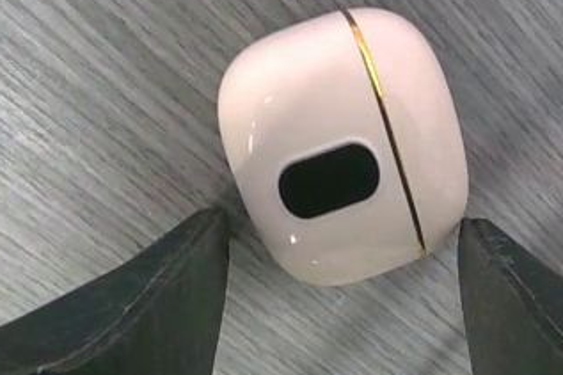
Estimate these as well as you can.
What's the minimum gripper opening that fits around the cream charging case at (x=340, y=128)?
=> The cream charging case at (x=340, y=128) has a width of 4.4cm.
